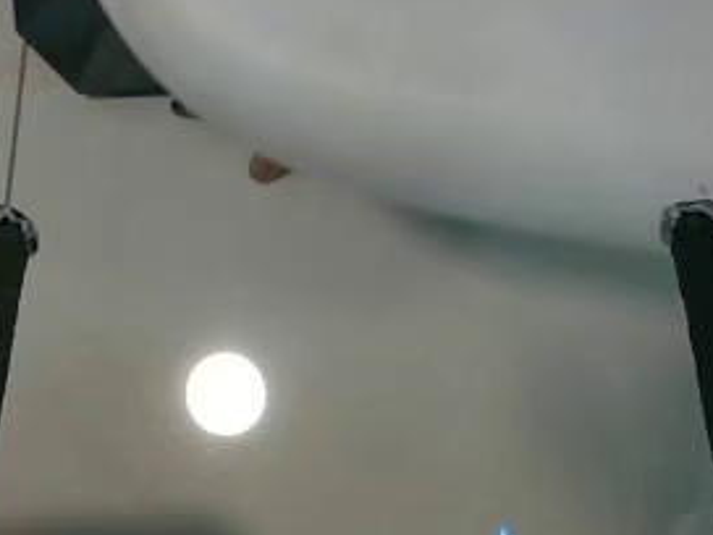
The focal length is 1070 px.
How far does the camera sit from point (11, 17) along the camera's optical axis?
813 mm

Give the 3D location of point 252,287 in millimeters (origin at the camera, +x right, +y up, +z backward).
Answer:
(-76, -13, -797)

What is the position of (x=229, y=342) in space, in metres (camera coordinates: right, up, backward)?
(-0.093, -0.052, -0.792)

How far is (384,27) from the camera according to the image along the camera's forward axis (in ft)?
1.177

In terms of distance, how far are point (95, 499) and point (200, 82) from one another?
479 millimetres

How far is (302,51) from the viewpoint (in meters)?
0.364

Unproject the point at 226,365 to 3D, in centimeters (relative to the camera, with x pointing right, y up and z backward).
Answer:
(-9.4, -6.9, -79.0)

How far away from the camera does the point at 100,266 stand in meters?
0.798

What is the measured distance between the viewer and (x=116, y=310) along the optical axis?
2.610ft

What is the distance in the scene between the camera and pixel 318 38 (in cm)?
36.2

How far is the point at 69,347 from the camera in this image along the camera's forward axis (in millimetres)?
793

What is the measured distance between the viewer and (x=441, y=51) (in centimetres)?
35.6

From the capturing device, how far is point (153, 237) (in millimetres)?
800
